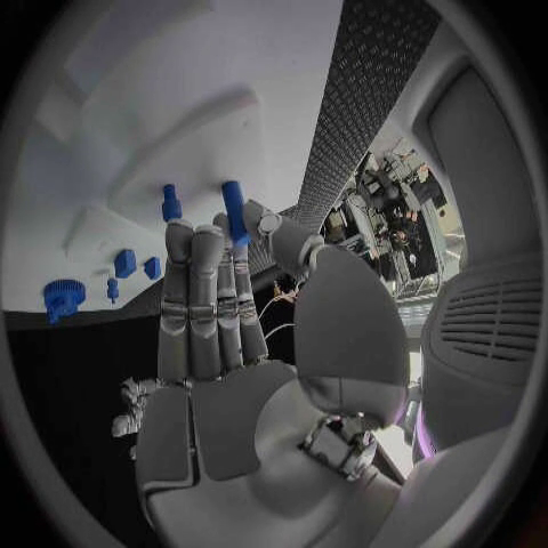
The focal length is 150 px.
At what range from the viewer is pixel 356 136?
131 millimetres

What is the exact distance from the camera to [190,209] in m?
0.118

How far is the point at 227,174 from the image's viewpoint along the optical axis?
107 millimetres

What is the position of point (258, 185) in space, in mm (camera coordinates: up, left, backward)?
(69, 11, -141)

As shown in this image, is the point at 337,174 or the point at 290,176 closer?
the point at 290,176

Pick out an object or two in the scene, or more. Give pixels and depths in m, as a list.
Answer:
- blue peg (234, 210): 0.106 m

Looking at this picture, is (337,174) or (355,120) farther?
(337,174)

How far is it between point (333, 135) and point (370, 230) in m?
2.631

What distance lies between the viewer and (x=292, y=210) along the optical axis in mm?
248

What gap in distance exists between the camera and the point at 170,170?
76mm

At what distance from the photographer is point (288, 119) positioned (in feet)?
0.286

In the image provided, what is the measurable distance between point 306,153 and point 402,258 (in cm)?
305.0

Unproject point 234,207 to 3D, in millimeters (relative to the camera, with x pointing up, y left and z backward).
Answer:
(39, 26, -106)

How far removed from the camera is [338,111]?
96mm

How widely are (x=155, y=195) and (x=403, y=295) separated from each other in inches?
128.17

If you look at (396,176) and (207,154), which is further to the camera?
(396,176)

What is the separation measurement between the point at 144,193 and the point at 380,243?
2858 mm

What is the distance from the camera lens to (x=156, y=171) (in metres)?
0.071
